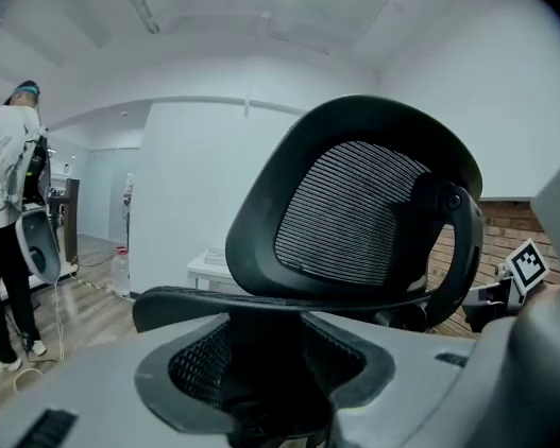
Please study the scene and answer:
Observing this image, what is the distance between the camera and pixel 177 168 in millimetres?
1289

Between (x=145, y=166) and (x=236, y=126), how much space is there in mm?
971

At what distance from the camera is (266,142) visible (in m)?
1.413

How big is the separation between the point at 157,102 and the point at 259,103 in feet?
3.555

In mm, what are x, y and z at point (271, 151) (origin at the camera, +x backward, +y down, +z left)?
(-1426, -675, 71)

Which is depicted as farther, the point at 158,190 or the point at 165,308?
the point at 158,190

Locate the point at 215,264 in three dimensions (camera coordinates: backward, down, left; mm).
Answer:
(-889, 243, 386)

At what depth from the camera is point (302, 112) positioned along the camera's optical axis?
4.661 ft

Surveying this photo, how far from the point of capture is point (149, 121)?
1196 mm

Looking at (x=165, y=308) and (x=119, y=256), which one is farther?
(x=119, y=256)

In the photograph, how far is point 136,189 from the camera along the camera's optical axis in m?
1.222

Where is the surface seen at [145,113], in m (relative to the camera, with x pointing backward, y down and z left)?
(-2.679, -2.757, 3.126)

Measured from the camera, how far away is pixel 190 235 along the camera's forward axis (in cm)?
134.4

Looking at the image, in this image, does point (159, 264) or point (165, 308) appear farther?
point (159, 264)

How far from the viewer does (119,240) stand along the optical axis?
2.768 m

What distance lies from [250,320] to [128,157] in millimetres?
4834

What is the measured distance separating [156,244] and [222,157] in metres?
1.049

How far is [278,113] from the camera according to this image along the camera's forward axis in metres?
1.416

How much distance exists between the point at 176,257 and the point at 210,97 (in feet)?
5.237

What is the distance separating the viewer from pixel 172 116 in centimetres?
124.0

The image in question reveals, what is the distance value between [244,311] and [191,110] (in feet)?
6.112
